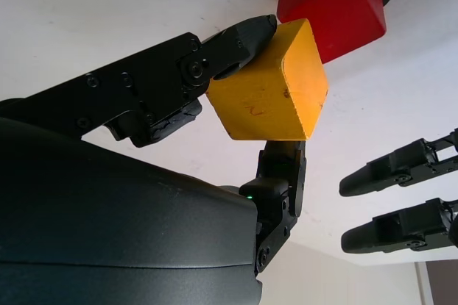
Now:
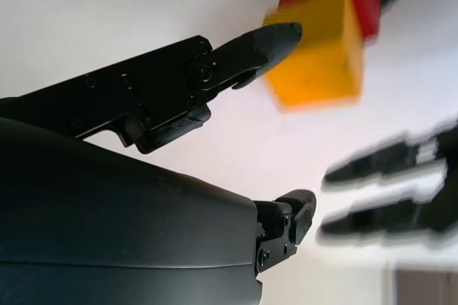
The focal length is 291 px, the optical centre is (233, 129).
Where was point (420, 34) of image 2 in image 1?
[426, 27]
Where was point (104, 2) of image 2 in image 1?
[102, 28]
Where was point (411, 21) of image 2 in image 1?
[417, 14]
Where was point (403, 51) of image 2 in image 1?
[410, 46]
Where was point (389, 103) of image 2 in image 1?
[400, 99]
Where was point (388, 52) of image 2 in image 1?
[395, 48]
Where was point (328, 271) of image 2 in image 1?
[353, 272]
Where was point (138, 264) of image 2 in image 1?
on the gripper
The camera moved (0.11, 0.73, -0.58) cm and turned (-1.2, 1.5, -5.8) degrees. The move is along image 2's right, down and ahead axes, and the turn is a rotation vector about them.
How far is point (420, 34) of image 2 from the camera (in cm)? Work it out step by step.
Same point in image 1: (426, 27)
Lens distortion: small
With the camera's turn undone = (426, 27) rotated by (1.2, -1.5, 5.8) degrees = (426, 41)
Disparity in y = 41 − 34 = 7 px, too small to triangulate
Estimated depth ≈ 22.0 cm
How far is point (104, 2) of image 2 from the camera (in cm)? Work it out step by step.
Same point in image 1: (102, 28)
Lens distortion: small
With the camera's turn undone = (102, 28) rotated by (1.2, -1.5, 5.8) degrees = (103, 6)
Disparity in y = 6 − 2 = 4 px, too small to triangulate
Estimated depth ≈ 28.2 cm
